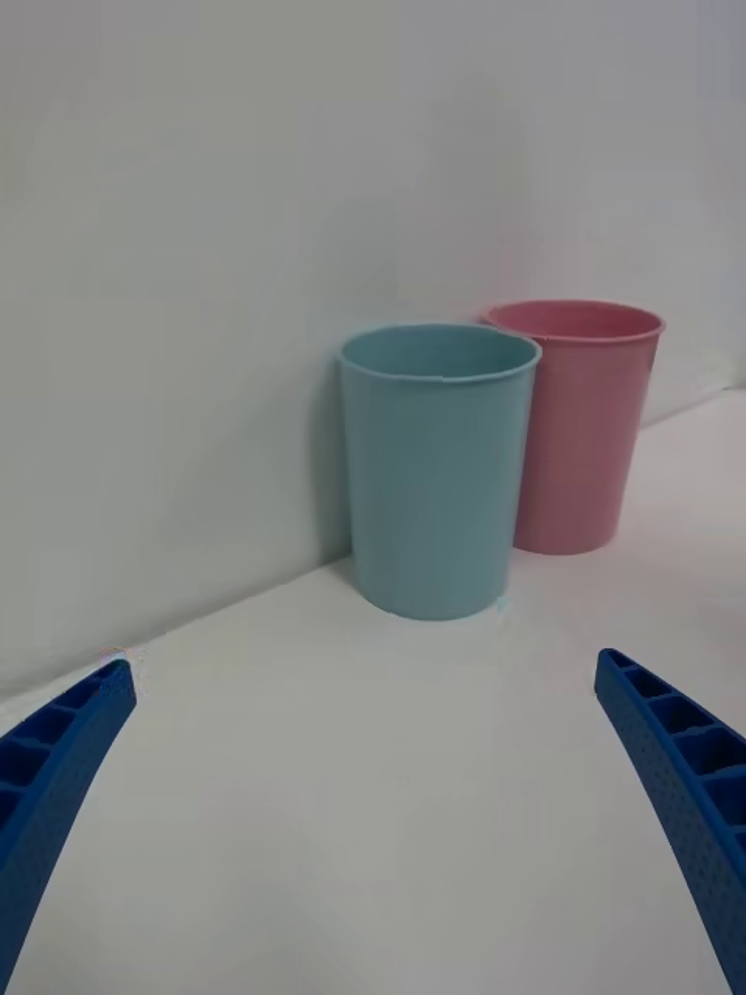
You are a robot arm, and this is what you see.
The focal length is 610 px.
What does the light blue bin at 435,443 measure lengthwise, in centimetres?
26.7 cm
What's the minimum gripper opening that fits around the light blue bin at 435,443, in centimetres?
14.2 cm
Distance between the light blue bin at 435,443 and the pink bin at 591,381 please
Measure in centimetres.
17.3 cm
